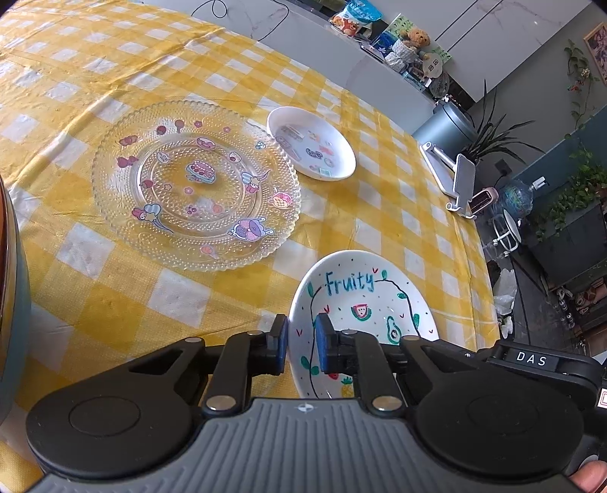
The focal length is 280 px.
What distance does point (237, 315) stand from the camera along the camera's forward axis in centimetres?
15.9

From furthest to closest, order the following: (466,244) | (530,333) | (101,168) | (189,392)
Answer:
(530,333)
(466,244)
(101,168)
(189,392)

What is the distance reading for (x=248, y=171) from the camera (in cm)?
20.9

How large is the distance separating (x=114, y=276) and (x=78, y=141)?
112 mm

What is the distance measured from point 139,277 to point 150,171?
0.075m

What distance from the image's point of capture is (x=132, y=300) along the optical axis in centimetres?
13.0

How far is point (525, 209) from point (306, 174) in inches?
86.19

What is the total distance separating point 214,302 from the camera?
15.5cm

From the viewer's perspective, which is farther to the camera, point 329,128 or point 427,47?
point 427,47

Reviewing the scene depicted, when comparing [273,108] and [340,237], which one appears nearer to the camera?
[340,237]

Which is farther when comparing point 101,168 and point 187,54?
point 187,54

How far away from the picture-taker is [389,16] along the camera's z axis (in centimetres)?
108.5

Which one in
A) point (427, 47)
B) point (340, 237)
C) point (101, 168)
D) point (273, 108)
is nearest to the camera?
point (101, 168)

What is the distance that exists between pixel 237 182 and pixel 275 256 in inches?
2.47

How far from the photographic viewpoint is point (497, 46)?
3.374 ft

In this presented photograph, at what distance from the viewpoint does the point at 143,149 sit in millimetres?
167

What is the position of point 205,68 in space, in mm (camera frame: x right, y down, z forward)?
(-111, -206, 252)

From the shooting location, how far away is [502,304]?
0.732 metres

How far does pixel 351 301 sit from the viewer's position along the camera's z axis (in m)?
0.197

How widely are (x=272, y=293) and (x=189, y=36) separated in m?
0.347

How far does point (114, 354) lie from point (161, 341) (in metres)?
0.027

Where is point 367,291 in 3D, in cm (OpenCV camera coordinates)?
(4.7, 2.9, 20.9)

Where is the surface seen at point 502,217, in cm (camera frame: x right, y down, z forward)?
(140.6, -25.2, 164.0)
